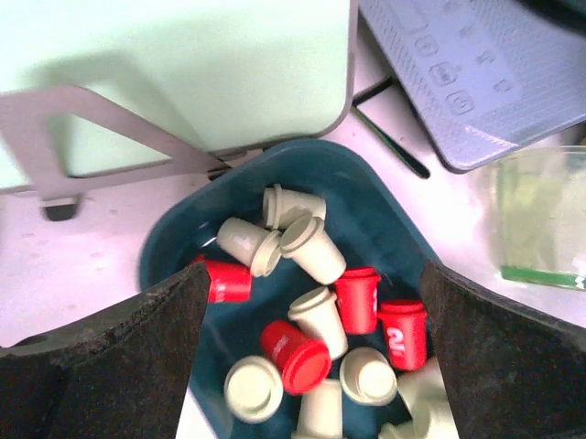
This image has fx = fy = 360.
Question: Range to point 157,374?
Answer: Around 9.6 cm.

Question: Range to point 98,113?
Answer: Around 16.7 cm.

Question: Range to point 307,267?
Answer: Around 24.2 cm.

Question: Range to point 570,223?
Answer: Around 22.6 cm.

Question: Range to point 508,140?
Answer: Around 26.0 cm.

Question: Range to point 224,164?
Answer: Around 26.2 cm.

